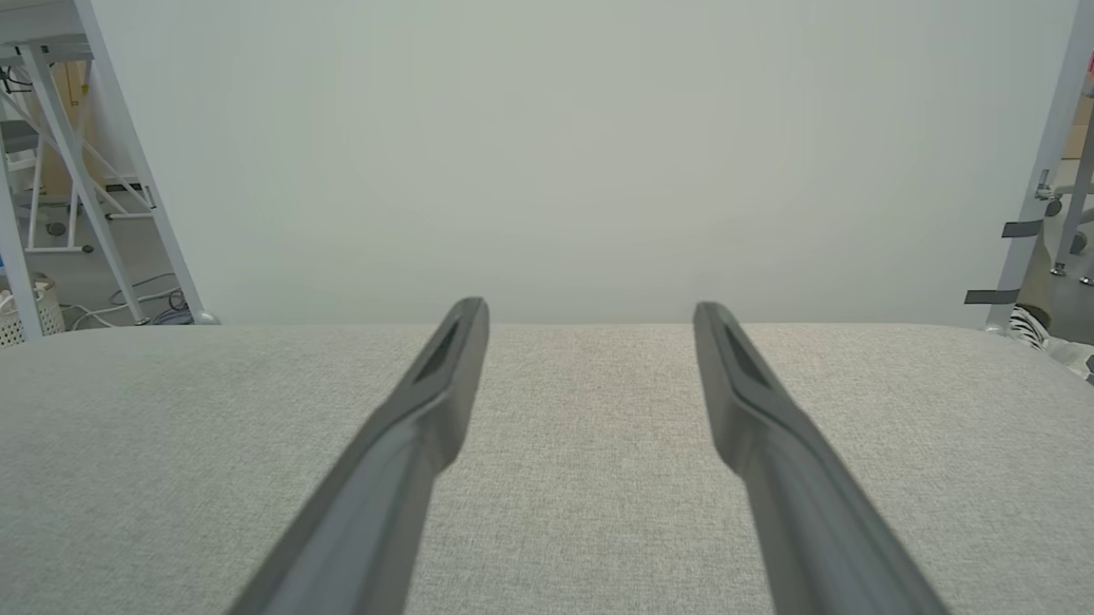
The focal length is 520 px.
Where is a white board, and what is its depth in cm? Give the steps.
Pixel: (579, 103)
Edge pixels: (127, 107), (1052, 107)
Size in pixels = 1052 − 127 = 925 px
Physical size ≈ 117.2 cm
Depth = focal length × physical size ÷ size in pixels = 520 × 117.2 ÷ 925 = 65.9 cm
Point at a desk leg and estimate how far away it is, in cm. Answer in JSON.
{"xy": [36, 64], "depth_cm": 114.5}
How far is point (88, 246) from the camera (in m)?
1.98
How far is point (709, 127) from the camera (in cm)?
61.3
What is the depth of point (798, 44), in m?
0.56
